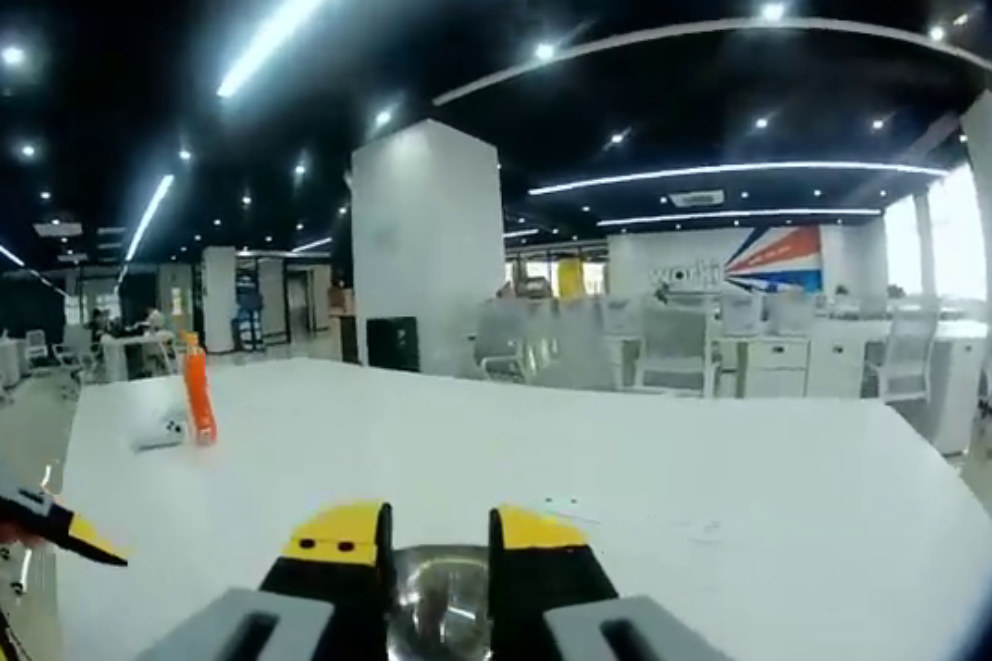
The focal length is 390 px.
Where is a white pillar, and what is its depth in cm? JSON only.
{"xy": [430, 252], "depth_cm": 305.6}
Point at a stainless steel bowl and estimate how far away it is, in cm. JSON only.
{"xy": [434, 598], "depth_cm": 22.7}
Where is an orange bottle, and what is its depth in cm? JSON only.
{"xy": [195, 358], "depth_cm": 66.6}
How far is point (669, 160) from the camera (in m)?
4.029
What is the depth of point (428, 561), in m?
0.250
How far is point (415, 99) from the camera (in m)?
2.977
